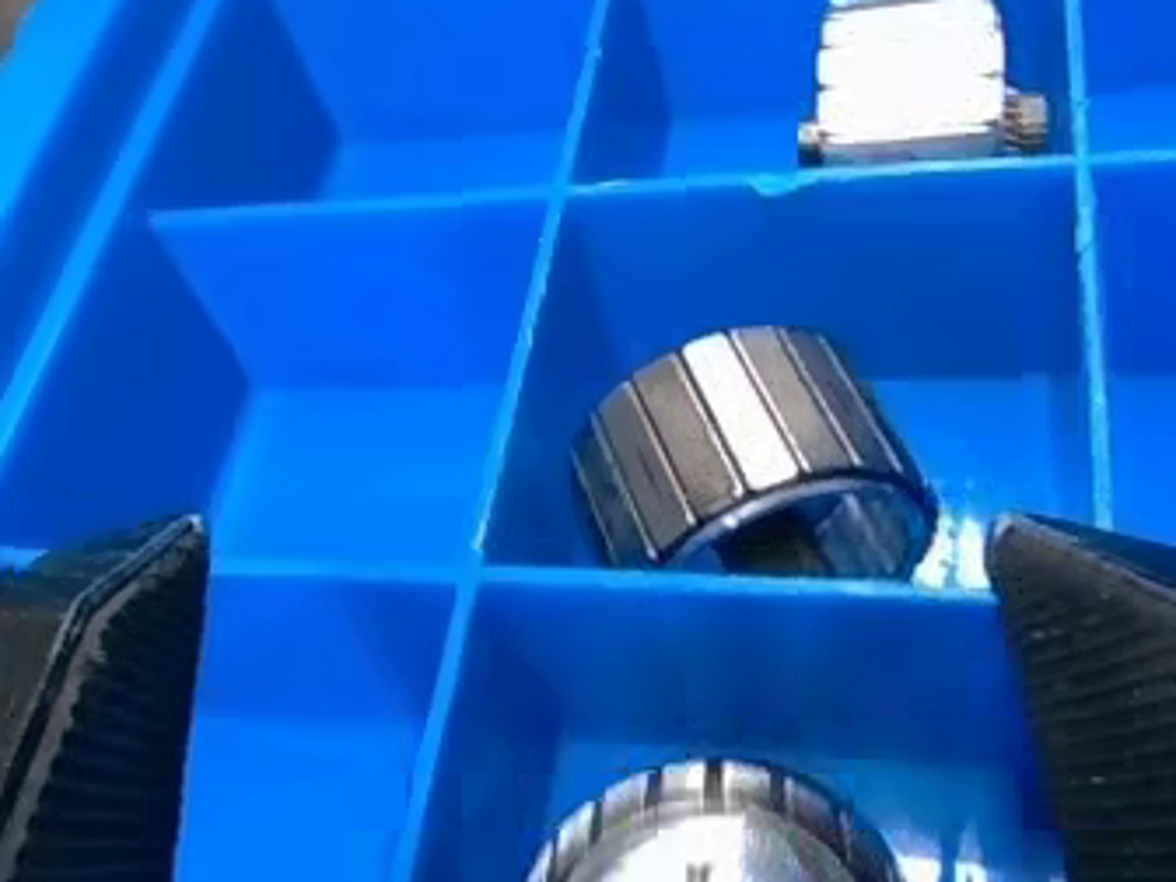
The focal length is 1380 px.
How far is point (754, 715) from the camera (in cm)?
14.0
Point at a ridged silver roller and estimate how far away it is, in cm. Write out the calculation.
Pixel: (747, 453)
Opposite edges: (579, 440), (908, 457)
Apparent size = sqrt((908 - 579)**2 + (457 - 440)**2) = 329 px
Real size ~ 3.4 cm
Depth = focal length * real size / apparent size = 1380 * 3.4 / 329 = 14.3 cm
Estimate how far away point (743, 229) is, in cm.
15.5
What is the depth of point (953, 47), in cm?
15.9
